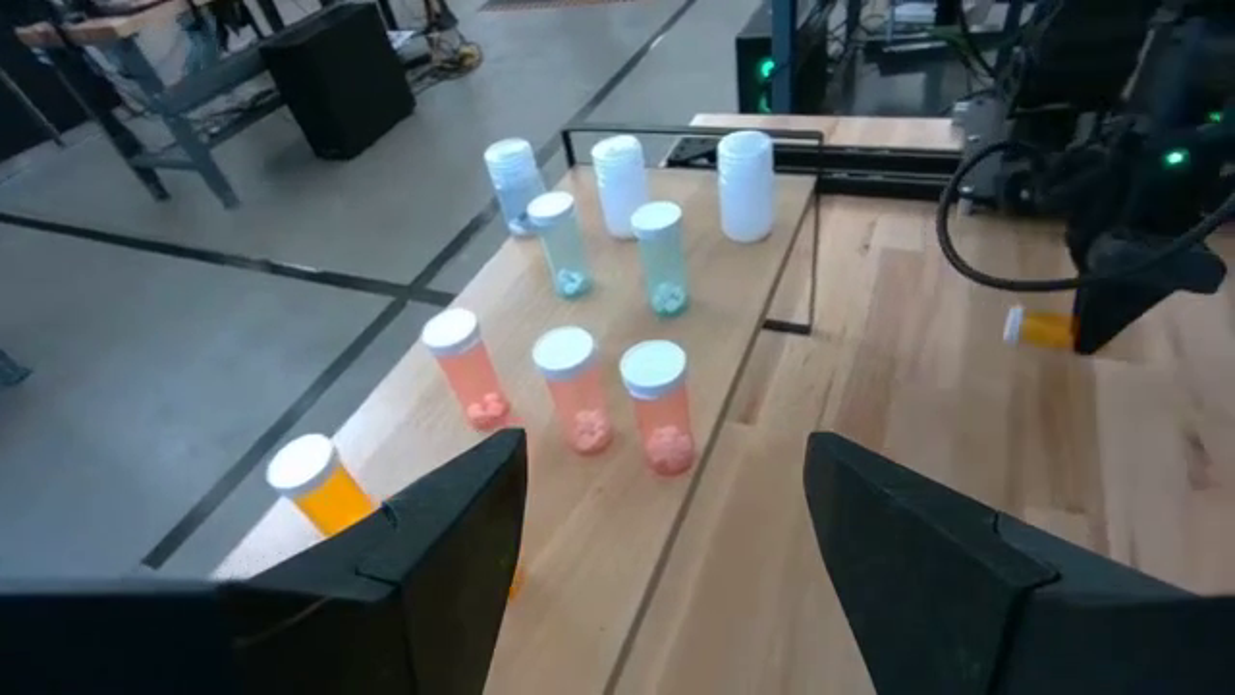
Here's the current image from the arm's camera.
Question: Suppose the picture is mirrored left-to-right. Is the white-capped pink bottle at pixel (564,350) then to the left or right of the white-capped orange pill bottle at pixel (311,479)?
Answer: left

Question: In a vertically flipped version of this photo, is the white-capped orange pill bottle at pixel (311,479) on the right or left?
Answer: left

